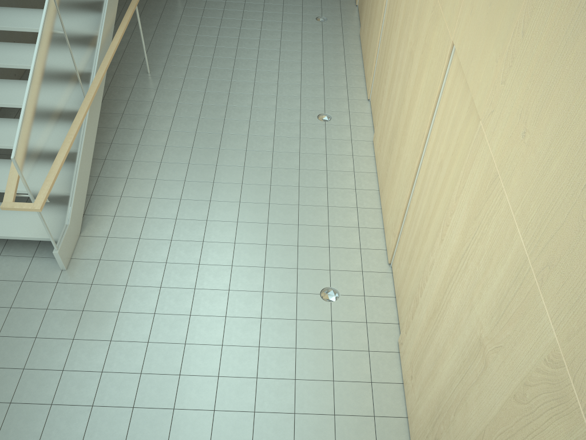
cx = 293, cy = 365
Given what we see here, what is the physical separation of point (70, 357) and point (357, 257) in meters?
2.86

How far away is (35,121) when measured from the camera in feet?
13.3

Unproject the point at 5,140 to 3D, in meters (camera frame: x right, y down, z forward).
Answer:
(-2.94, -2.30, 4.96)

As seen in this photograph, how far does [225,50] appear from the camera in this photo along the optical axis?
723 centimetres

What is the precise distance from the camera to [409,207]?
14.0 ft

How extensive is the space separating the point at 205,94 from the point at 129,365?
4.38 m

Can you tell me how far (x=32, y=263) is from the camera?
4698 mm

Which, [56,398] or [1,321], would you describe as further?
[1,321]

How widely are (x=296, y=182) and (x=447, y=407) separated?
142 inches

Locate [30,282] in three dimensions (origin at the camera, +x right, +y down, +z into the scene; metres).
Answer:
(-2.47, -0.78, 4.57)

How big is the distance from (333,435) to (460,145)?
7.21 ft

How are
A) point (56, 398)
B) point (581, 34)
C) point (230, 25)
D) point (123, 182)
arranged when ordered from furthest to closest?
point (230, 25) → point (123, 182) → point (56, 398) → point (581, 34)

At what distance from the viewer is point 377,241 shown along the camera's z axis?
200 inches

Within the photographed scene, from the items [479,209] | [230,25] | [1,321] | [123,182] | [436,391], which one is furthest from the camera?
[230,25]

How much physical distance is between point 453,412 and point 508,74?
1770 millimetres

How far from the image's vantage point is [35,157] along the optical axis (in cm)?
405

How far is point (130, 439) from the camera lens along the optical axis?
12.3 ft

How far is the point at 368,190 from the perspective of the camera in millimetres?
5542

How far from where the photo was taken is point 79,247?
4842mm

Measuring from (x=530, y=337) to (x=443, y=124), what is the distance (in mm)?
2084

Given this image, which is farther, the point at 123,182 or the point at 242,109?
the point at 242,109

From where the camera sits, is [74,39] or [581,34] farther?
[74,39]

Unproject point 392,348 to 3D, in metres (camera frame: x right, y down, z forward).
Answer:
(0.88, -0.16, 4.32)
